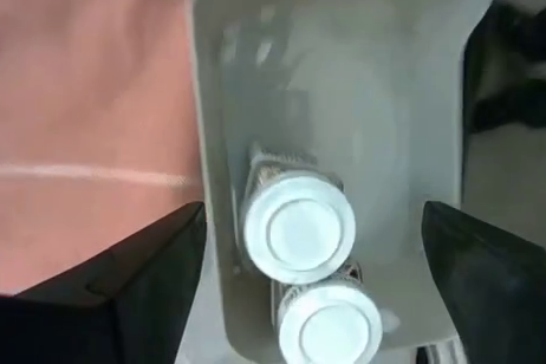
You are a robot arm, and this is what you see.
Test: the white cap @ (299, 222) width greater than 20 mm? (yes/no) yes
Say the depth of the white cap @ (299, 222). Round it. about 6 in
